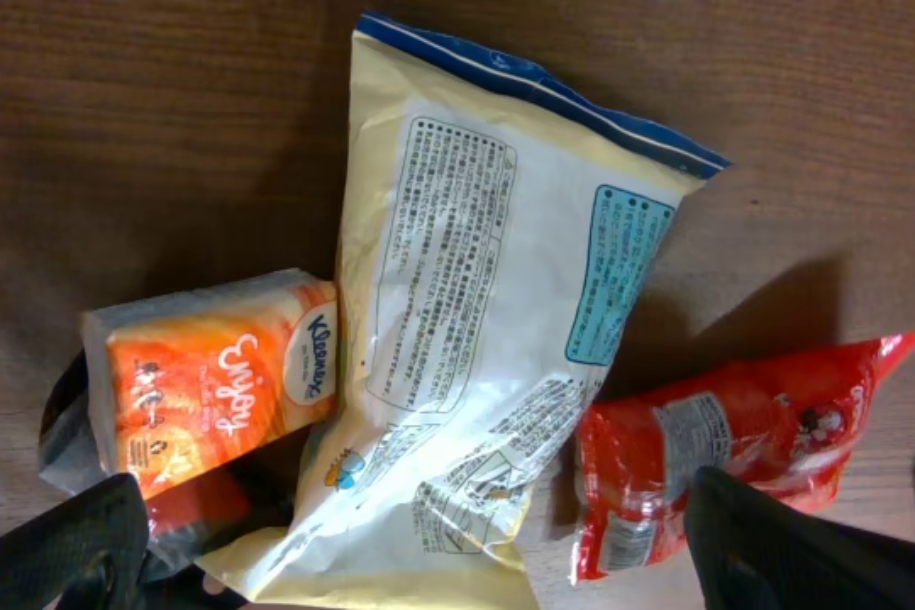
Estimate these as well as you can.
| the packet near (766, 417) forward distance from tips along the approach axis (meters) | 0.112 |
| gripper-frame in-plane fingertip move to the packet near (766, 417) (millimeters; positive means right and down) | [144, 69] |
